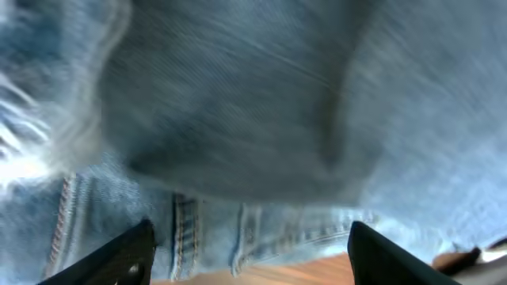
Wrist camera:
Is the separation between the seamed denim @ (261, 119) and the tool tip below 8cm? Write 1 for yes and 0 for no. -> 1
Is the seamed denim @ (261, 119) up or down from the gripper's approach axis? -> up
